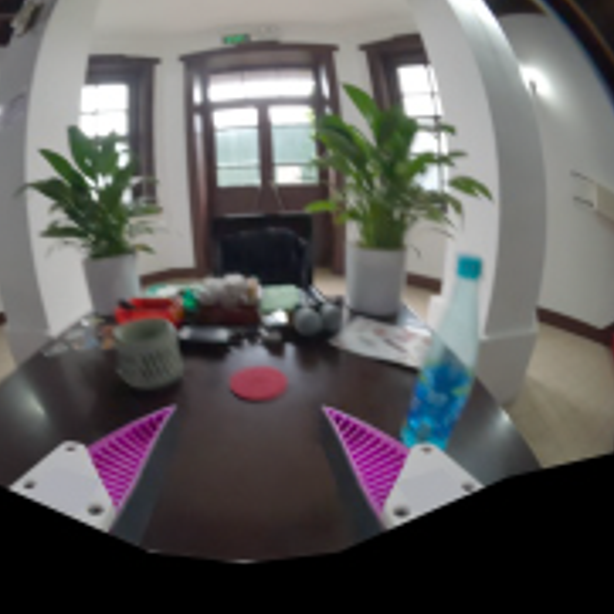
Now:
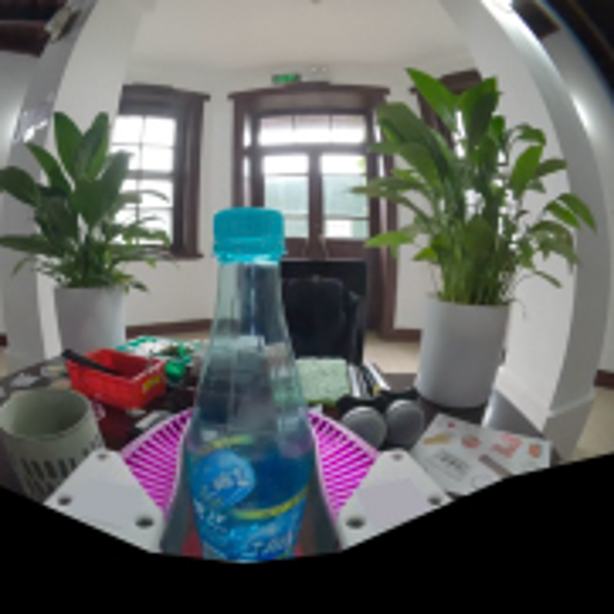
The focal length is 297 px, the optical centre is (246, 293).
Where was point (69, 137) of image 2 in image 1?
[81, 143]
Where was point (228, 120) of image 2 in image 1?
[180, 81]
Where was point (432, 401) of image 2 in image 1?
[356, 311]
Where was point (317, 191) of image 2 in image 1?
[267, 142]
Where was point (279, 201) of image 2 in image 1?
[231, 153]
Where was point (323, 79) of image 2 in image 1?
[273, 38]
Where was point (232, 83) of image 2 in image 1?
[182, 45]
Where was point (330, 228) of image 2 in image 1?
[281, 175]
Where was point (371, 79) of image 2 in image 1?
[320, 38]
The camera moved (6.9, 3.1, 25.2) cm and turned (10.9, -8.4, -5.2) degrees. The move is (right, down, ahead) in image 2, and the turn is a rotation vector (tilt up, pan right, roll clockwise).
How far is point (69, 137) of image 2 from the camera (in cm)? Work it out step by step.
Same point in image 1: (81, 143)
Lens distortion: too large to triangulate
Estimated depth ≈ 46.3 cm
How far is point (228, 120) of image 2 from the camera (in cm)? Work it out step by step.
Same point in image 1: (180, 81)
Lens distortion: too large to triangulate
Estimated depth ≈ 310.7 cm
